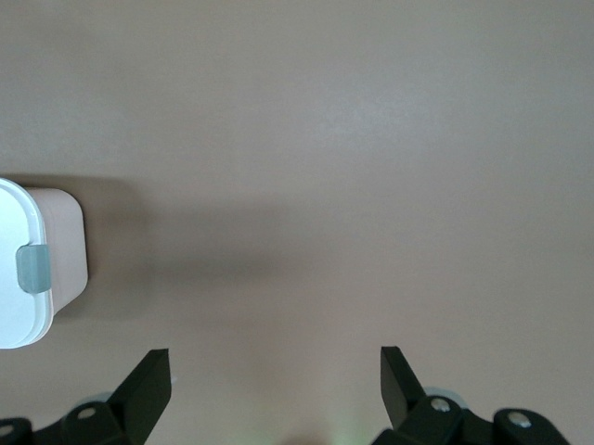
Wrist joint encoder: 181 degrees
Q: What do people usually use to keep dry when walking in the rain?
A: An umbrella or a raincoat
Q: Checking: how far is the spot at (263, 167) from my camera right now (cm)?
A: 59.1
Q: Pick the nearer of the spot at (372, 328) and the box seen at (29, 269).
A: box seen at (29, 269)
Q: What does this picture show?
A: It shows a white lidded container partly in view on a plain, greyish surface, with the two black fingers of a gripper below.
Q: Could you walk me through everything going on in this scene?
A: A white plastic container with a pale lid and a grey-blue clip sits at the left edge, partly cut off, on a plain greyish-beige surface. Two black gripper fingers reach in from the bottom of the view. The rest of the surface is bare, with soft shadows and a faint sheen of light.
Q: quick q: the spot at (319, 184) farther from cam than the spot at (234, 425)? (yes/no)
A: No.
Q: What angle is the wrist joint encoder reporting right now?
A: 181 degrees
